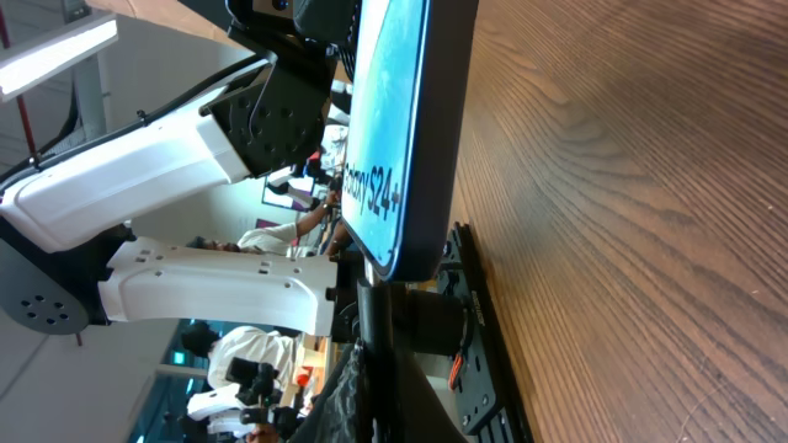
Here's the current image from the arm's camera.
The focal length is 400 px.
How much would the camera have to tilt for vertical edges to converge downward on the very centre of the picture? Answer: 76 degrees
